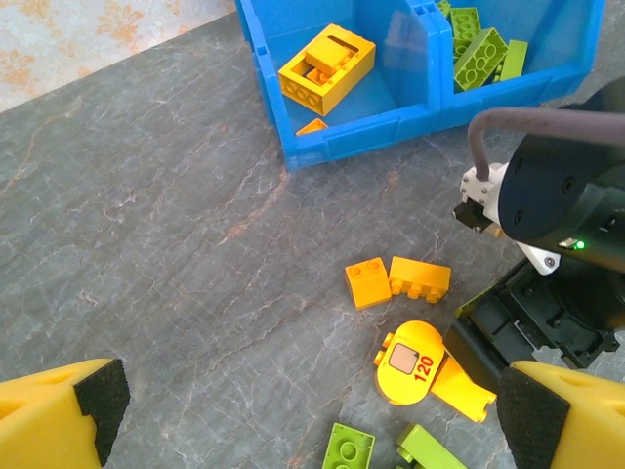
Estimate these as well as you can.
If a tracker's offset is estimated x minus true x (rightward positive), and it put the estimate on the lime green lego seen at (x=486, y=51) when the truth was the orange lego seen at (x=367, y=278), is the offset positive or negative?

Positive.

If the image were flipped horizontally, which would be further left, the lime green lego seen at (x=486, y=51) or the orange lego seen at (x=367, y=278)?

The lime green lego.

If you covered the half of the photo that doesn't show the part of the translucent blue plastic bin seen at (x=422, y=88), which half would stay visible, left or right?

Right.

